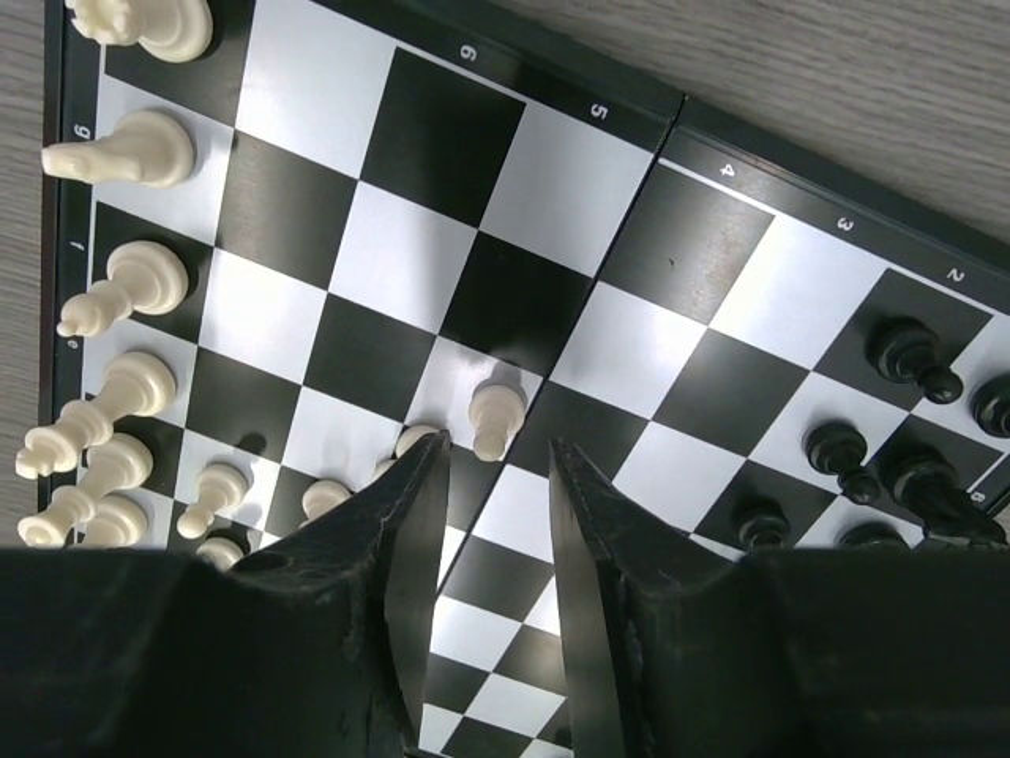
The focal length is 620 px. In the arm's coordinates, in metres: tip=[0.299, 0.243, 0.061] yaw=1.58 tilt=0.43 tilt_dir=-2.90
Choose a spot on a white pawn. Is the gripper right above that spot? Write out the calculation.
White pawn: pixel (497, 414)
Spot straight below the gripper: (507, 398)
Offset right in the image ~ -0.003 m
Offset up in the image ~ -0.005 m
Image right, in the arm's axes = (cos(yaw), sin(yaw)) = (cos(1.58), sin(1.58)) = (-0.009, 1.000)
Image up, in the arm's axes = (-sin(yaw), cos(yaw)) = (-1.000, -0.009)
Move = offset right * image right + offset up * image up = -0.003 * (-0.009, 1.000) + (-0.005) * (-1.000, -0.009) = (0.005, -0.003) m
New position = tip + move = (0.299, 0.243) + (0.005, -0.003) = (0.304, 0.240) m
Length of the move = sqrt(0.005**2 + (-0.003)**2) = 0.006 m
Lined up (within 0.02 m)? 0.006 < 0.02, so yes
